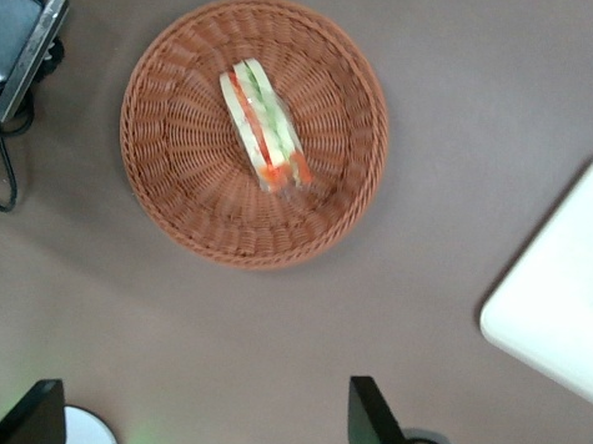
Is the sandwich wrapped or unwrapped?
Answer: Wrapped in clear plastic
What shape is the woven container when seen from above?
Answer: It is round.
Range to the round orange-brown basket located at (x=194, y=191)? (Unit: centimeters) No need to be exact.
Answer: 59
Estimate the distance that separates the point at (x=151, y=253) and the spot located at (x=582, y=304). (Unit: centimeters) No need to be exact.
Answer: 55
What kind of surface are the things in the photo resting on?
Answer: They are resting on a plain, smooth grey surface.
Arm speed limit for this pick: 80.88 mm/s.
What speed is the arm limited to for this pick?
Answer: 80.88 mm/s
